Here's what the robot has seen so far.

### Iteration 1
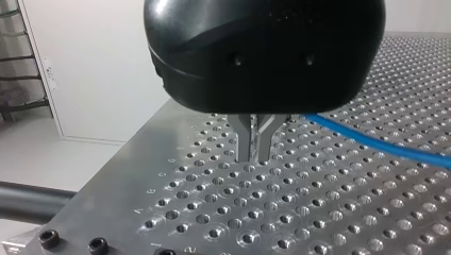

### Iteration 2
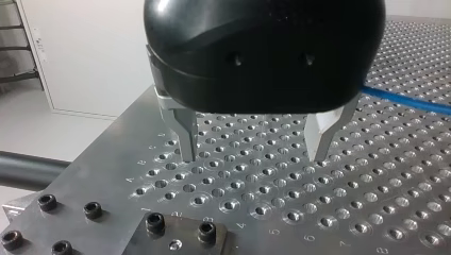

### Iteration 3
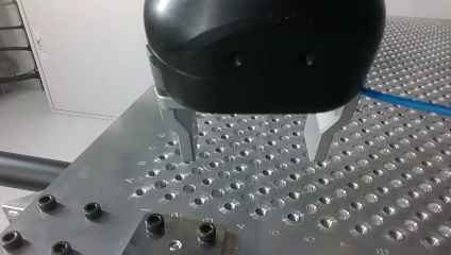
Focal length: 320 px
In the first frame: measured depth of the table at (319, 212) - 21cm
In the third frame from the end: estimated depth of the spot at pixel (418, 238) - 19cm
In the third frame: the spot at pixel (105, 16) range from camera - 131cm
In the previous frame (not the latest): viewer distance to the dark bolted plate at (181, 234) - 18cm
